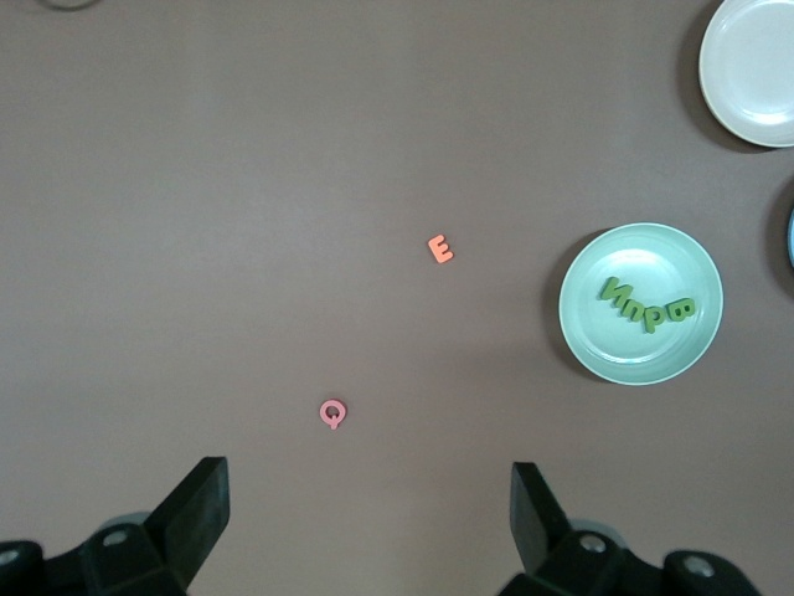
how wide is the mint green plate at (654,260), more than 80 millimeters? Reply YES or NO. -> YES
